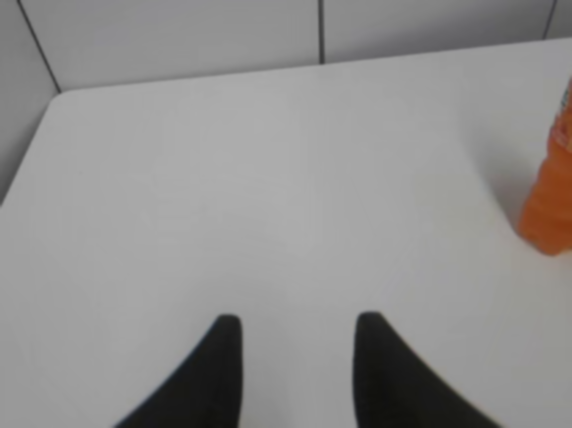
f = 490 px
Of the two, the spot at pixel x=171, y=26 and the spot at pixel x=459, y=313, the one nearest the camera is the spot at pixel x=459, y=313.
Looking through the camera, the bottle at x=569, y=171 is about 16 in away.
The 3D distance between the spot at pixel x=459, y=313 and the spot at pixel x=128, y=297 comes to 11 in.
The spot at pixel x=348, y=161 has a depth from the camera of 22 in.
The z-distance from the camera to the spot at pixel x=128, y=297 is 17 in.
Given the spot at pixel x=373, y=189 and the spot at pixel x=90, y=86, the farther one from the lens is the spot at pixel x=90, y=86.
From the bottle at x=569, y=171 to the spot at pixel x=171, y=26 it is 21 in.
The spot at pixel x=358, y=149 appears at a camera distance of 23 in.
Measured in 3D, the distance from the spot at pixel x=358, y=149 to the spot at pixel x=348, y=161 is 1 in.
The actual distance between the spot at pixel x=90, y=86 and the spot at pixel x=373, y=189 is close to 18 in.
